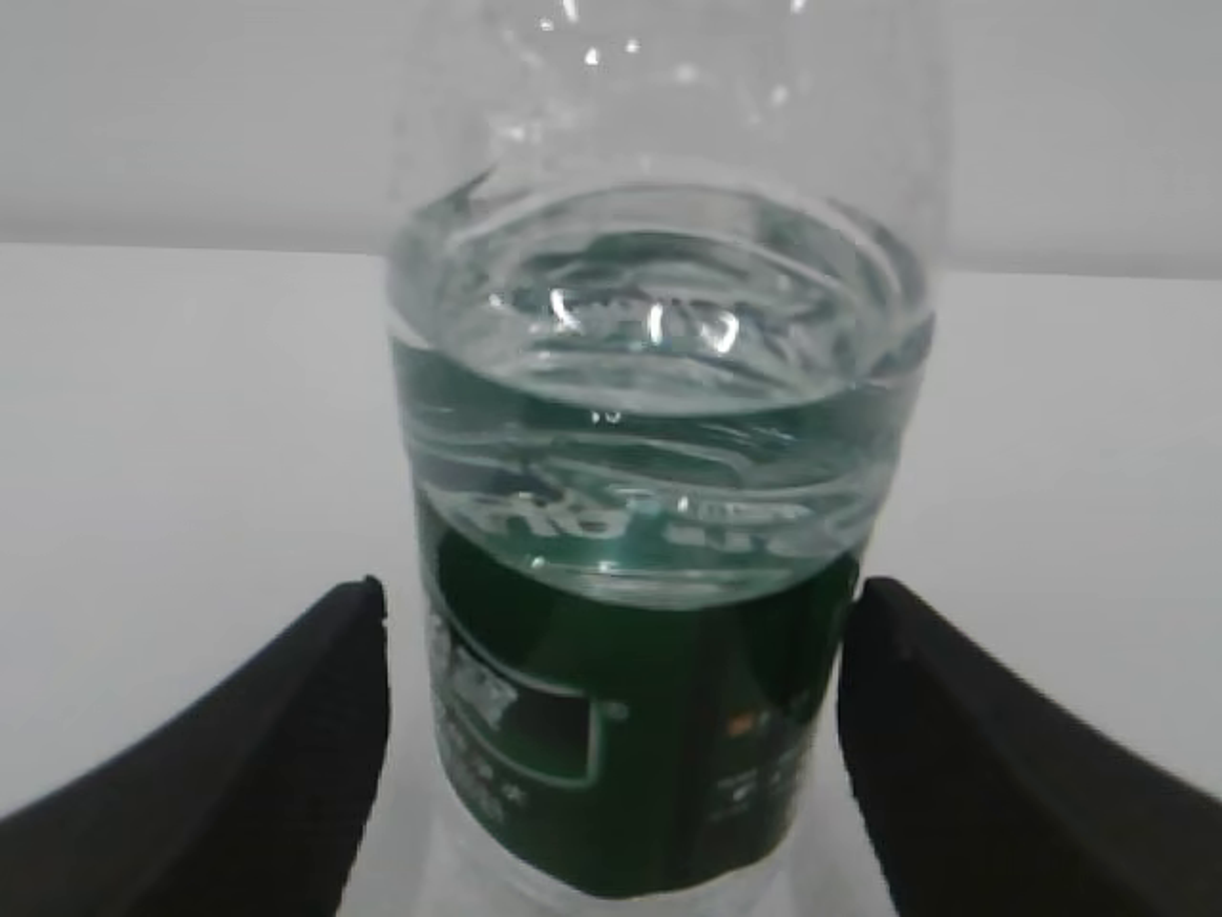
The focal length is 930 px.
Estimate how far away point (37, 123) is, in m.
0.311
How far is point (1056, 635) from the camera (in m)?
0.199
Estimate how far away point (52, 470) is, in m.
0.226
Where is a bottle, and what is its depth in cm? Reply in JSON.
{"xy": [669, 243], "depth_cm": 34.0}
